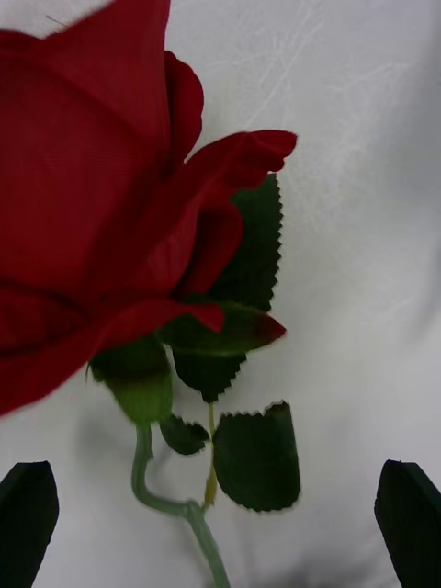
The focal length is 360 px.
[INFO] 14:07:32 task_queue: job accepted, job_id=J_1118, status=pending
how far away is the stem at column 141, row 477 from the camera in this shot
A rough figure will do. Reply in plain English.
The stem at column 141, row 477 has a depth from the camera of 15 cm.

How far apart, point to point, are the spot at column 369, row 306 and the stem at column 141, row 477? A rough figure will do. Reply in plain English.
Measured in 3D, the distance from the spot at column 369, row 306 to the stem at column 141, row 477 is 12 cm.

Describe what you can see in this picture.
A red rose that looks artificial, with dark green leaves and a bent green stem, lies on a whitish surface between two dark gripper fingertips.

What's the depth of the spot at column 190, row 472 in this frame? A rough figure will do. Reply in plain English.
The depth of the spot at column 190, row 472 is 16 cm.

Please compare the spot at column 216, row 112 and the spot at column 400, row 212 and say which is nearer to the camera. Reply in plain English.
Comparing the spot at column 216, row 112 and the spot at column 400, row 212, the smaller distance from the camera belongs to the spot at column 216, row 112.

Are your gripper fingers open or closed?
They are open, with a gap between them.

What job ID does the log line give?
J_1118

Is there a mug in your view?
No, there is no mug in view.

